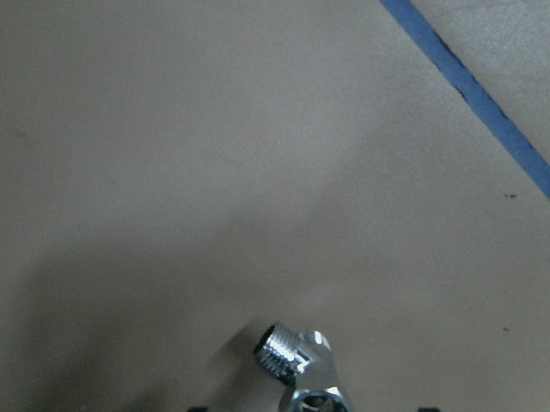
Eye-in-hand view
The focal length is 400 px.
The camera is separated from pixel (12, 129) by 189 millimeters.
Pixel (350, 244) is at a depth of 190 millimeters.
Pixel (185, 154) lies at roughly 188 millimeters from the camera.
The z-distance from the camera to pixel (35, 95) is 187 millimeters.
The camera is separated from pixel (192, 196) by 189 millimeters.
